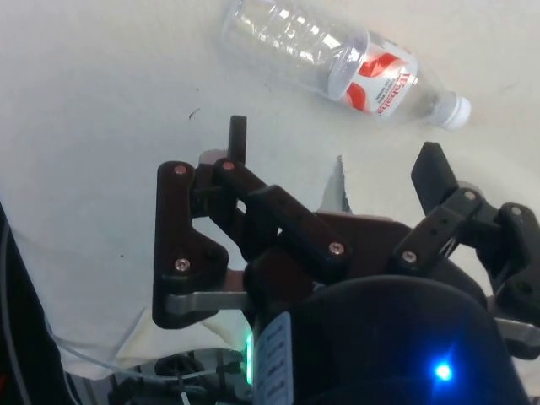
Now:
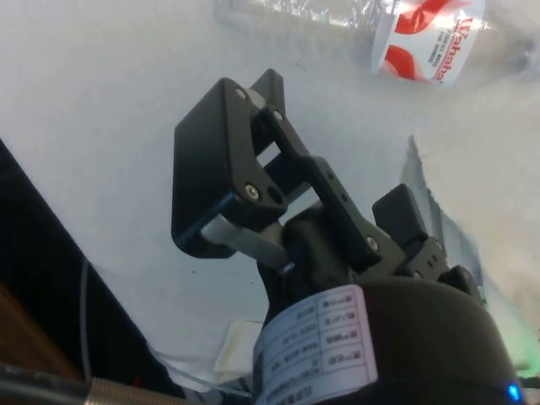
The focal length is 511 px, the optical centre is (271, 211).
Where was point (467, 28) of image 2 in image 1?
[405, 80]
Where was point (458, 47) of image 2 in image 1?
[397, 92]
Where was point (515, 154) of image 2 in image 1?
[409, 180]
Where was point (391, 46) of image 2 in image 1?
[352, 83]
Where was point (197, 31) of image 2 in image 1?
[189, 41]
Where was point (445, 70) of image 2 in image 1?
[385, 107]
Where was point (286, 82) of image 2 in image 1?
[253, 96]
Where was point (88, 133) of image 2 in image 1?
[57, 110]
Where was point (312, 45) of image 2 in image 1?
[281, 71]
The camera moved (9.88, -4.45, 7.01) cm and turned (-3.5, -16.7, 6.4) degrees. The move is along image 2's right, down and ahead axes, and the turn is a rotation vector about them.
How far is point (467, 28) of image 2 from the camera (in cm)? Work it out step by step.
Match in image 1: (405, 80)
Lens distortion: small
With the camera's turn undone = (405, 80) rotated by (3.5, 16.7, -6.4) degrees = (566, 1)
Parallax in x = 566 − 467 = 99 px
Pixels from centre = 566 − 271 = 295 px
Depth = (focal length × move right − pixels from centre × move ahead) / parallax = (511 × 9.88 − 295 × 7.01) / 99 = (5048.68 − 2067.95) / 99 = 2980.73 / 99 = 30.1 cm
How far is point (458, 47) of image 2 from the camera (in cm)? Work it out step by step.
Match in image 1: (397, 92)
Lens distortion: small
With the camera's turn undone = (397, 92) rotated by (3.5, 16.7, -6.4) degrees = (558, 17)
Parallax in x = 558 − 458 = 100 px
Pixels from centre = 558 − 271 = 287 px
Depth = (focal length × move right − pixels from centre × move ahead) / parallax = (511 × 9.88 − 287 × 7.01) / 100 = (5048.68 − 2011.87) / 100 = 3036.81 / 100 = 30.4 cm
